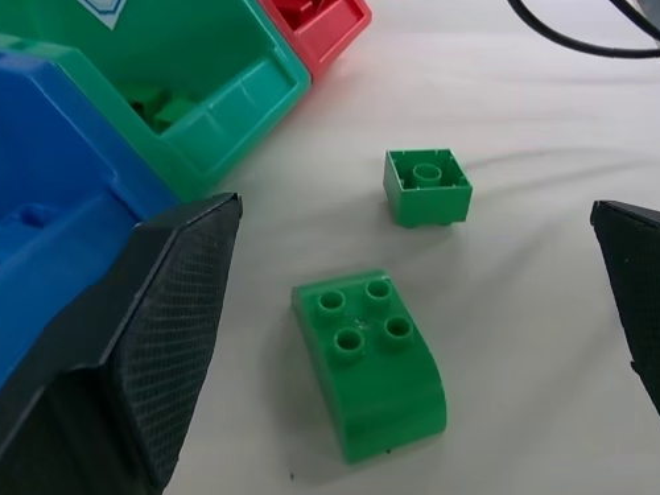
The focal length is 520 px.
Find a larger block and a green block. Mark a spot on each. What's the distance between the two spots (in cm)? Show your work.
Larger block: at (69, 166), depth ≈ 14.9 cm
Green block: at (371, 357), depth ≈ 14.1 cm
Offset in the image plane ≈ 10.2 cm
Depth offset = 14.9 - 14.1 = 0.8 cm
Total distance = sqrt(offset in the image plane^2 + depth offset^2) = sqrt(10.2^2 + 0.8^2) = 10.2 cm
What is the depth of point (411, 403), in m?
0.13
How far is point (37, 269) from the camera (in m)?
0.12
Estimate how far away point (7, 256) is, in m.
0.13
